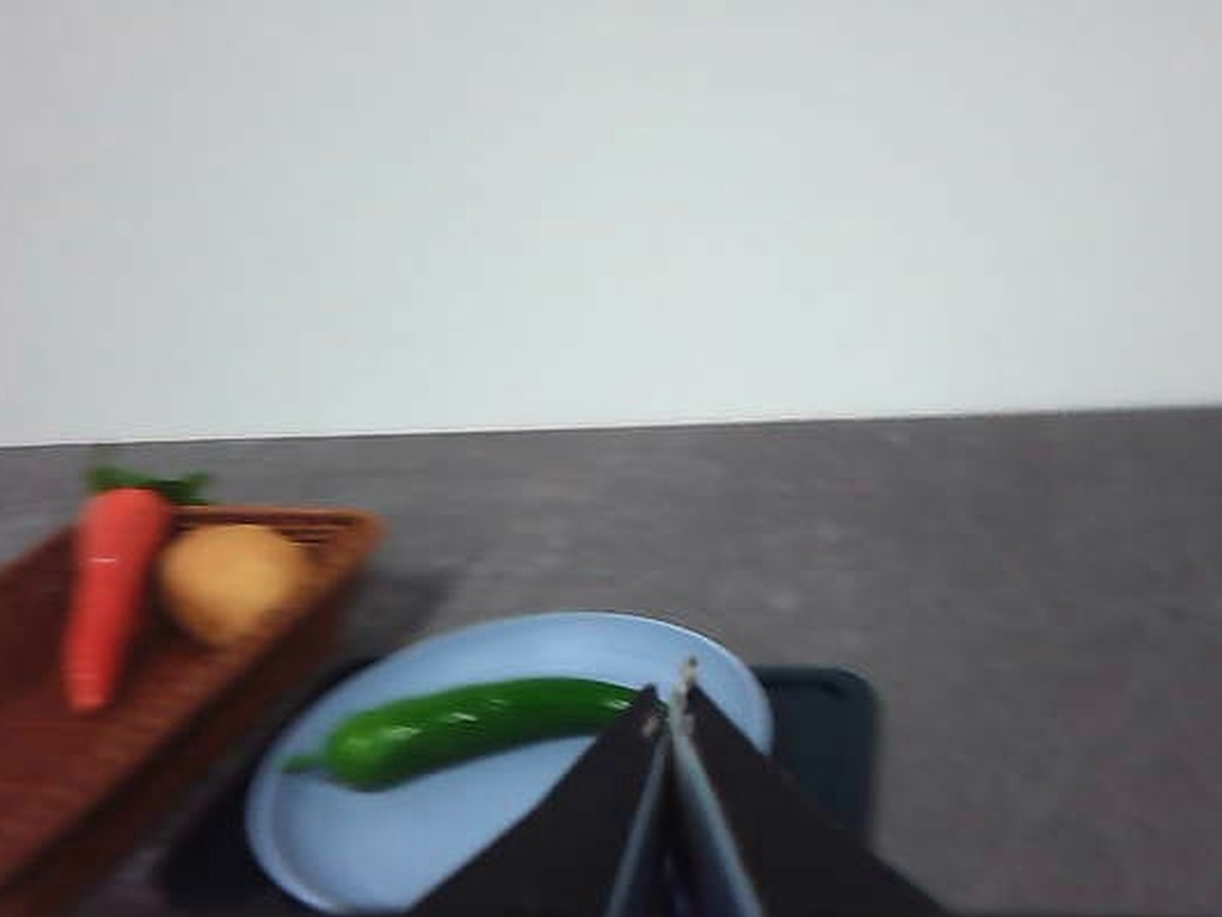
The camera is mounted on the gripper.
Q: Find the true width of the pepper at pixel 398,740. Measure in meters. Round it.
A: 0.03 m
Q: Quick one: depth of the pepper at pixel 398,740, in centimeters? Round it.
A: 42 cm
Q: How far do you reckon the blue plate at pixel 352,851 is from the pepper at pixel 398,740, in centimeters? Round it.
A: 5 cm
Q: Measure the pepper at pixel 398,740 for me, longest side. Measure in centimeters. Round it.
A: 14 cm
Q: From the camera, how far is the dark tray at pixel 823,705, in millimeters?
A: 460 mm
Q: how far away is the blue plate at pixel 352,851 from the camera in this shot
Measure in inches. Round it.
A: 16 in
